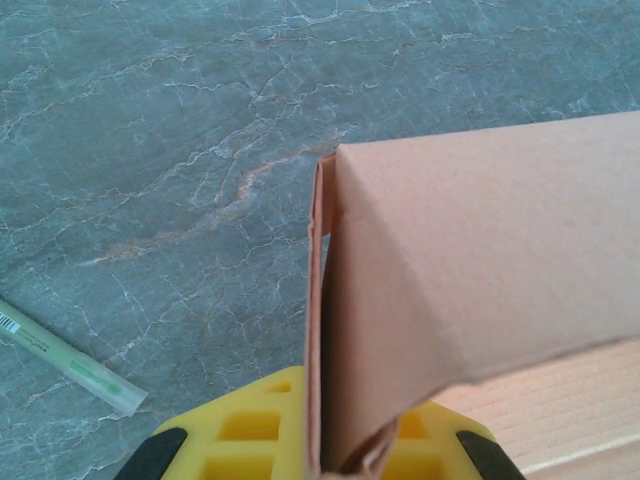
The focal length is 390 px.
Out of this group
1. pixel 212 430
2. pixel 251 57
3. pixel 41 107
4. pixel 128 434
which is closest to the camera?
pixel 212 430

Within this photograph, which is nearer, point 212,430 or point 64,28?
point 212,430

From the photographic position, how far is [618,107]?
0.37m

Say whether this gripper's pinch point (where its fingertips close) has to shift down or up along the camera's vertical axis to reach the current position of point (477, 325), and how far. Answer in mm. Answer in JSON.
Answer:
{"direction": "up", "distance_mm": 23}

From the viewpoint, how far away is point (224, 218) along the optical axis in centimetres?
23.5

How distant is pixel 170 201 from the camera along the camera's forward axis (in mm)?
228

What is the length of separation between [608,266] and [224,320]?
0.619ft

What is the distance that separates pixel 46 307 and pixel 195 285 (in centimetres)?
7.3

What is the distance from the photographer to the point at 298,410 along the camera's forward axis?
7.0 cm

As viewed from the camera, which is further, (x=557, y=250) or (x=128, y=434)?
(x=128, y=434)

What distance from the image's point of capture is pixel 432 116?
0.985 ft

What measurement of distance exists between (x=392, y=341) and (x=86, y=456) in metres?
0.19

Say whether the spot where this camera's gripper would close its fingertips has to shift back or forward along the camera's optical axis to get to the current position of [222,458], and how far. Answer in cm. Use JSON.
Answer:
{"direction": "back", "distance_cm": 3.5}

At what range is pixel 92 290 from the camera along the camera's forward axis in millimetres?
205

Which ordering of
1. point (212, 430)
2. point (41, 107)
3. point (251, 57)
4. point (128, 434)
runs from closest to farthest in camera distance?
point (212, 430), point (128, 434), point (41, 107), point (251, 57)

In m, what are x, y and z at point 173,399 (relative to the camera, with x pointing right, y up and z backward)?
(-0.073, -0.082, -0.203)

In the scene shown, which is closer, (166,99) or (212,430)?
(212,430)

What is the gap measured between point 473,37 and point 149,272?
1.056ft

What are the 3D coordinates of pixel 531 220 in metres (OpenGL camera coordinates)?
(0.040, 0.004, -0.073)

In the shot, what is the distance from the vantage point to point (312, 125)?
0.27m

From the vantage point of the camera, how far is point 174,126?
241 millimetres

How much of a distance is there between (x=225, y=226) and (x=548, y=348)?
201 millimetres

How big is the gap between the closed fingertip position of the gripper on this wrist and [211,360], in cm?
13.6

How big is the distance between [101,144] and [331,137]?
14.3cm

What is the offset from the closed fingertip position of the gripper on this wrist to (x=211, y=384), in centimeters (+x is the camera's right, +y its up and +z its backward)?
(-5.7, -4.2, -11.6)

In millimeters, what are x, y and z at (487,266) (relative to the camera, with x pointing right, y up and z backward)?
(28, -4, -64)

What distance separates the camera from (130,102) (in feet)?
0.78
